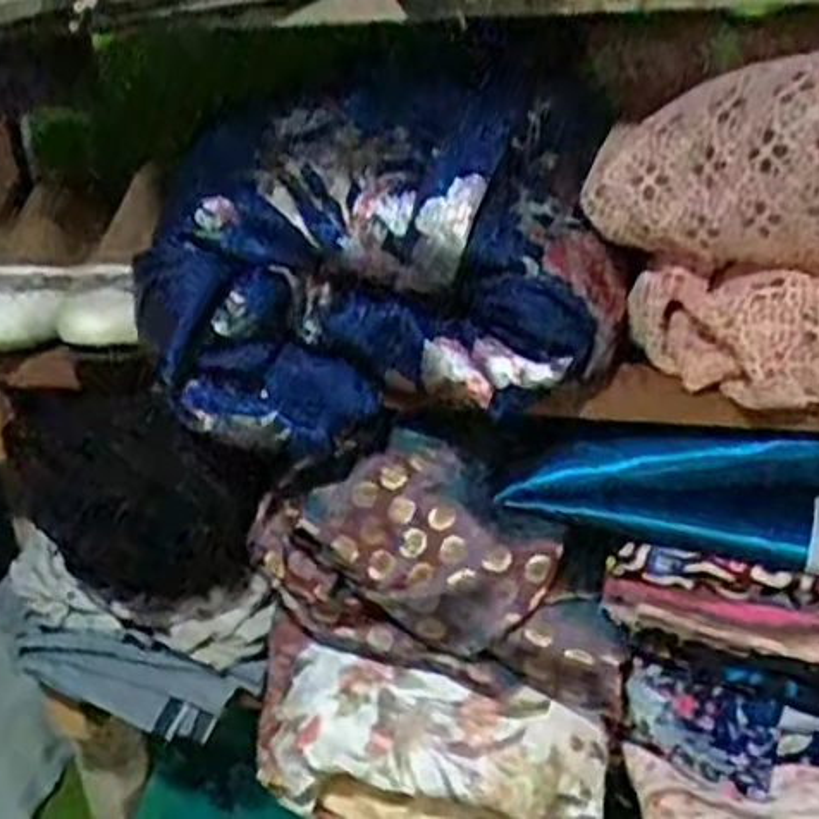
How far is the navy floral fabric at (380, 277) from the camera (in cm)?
57.7
